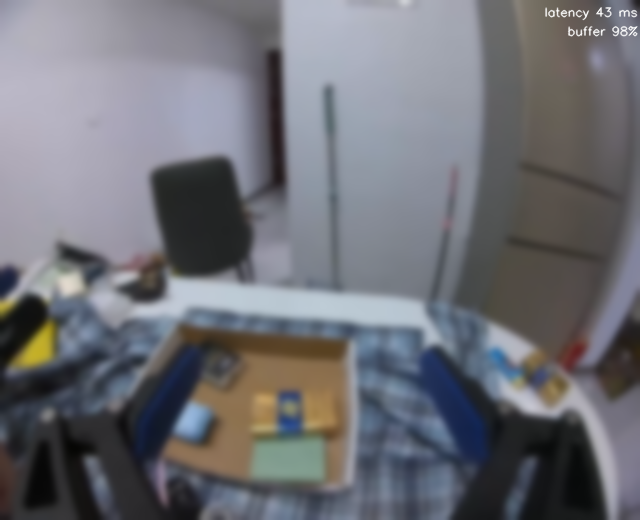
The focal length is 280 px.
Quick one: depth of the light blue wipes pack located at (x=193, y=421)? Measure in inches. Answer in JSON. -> {"answer_in": 9.0}
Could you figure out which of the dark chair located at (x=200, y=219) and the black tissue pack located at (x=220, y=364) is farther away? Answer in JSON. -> {"answer": "dark chair"}
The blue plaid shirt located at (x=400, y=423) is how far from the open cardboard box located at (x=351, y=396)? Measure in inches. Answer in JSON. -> {"answer_in": 2.6}
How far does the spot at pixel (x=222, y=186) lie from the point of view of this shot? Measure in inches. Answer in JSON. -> {"answer_in": 40.5}
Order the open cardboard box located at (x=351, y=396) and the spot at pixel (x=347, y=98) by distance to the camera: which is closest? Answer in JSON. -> {"answer": "open cardboard box located at (x=351, y=396)"}
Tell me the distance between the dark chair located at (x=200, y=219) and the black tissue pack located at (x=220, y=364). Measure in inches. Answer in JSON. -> {"answer_in": 35.2}
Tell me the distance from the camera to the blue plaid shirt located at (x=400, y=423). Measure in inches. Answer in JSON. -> {"answer_in": 10.1}
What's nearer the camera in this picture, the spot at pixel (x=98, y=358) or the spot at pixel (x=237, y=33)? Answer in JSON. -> {"answer": "spot at pixel (x=98, y=358)"}
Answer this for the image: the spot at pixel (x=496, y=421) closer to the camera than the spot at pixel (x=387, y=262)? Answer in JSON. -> {"answer": true}
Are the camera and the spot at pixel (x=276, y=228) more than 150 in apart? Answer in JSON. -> {"answer": false}
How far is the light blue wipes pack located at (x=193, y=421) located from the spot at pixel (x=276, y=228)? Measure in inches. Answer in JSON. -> {"answer_in": 107.3}
